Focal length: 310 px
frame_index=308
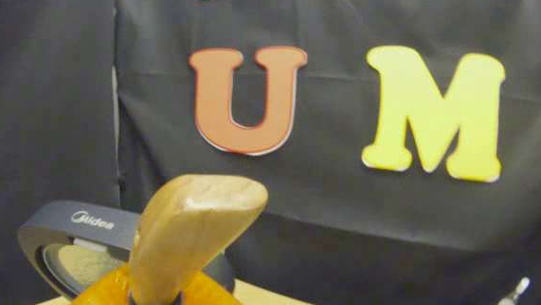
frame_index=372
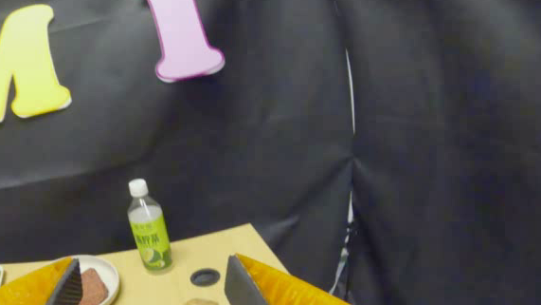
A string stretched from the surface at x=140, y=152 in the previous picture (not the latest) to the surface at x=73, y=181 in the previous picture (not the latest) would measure 23.9 cm.
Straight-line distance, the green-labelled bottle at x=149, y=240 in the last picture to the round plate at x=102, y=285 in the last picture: 14.1 cm.
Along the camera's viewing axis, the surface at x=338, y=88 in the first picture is 72.0 cm out.
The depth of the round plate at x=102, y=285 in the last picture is 45.1 cm.
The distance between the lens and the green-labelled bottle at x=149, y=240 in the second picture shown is 48.9 cm.
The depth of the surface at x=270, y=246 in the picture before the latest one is 80.6 cm.
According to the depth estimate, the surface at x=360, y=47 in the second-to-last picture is 69.1 cm from the camera.
